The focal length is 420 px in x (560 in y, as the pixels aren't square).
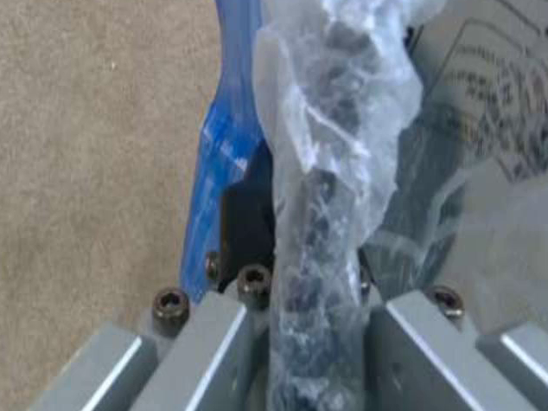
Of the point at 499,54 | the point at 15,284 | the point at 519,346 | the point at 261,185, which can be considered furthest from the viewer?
the point at 15,284

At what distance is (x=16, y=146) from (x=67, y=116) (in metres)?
0.054

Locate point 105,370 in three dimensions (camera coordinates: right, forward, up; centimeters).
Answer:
(-3.1, 7.7, -2.3)

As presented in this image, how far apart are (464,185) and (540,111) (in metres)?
0.058

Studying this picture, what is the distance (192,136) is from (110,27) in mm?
121

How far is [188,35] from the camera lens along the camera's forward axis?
0.440 metres

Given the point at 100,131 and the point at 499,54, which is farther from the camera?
the point at 100,131

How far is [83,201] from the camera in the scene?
41.0cm

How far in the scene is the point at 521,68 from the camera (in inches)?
9.01

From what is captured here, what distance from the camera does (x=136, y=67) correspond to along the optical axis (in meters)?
0.425

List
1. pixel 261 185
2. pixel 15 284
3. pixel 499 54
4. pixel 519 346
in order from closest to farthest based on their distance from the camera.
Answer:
1. pixel 519 346
2. pixel 261 185
3. pixel 499 54
4. pixel 15 284

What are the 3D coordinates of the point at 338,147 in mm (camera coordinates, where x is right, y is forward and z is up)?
(13, 89, 9)

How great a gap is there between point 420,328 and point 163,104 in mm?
385

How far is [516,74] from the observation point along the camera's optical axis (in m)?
0.232

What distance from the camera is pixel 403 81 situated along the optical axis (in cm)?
9.2

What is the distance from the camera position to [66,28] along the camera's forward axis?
0.410 m

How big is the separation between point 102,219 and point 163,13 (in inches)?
6.88

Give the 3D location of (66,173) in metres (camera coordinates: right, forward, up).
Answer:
(-0.208, 0.406, 0.024)

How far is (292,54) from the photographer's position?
0.092m

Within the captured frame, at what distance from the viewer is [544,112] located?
0.231m

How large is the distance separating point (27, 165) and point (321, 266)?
0.399 metres

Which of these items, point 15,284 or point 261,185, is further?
point 15,284

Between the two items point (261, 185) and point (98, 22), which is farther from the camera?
point (98, 22)
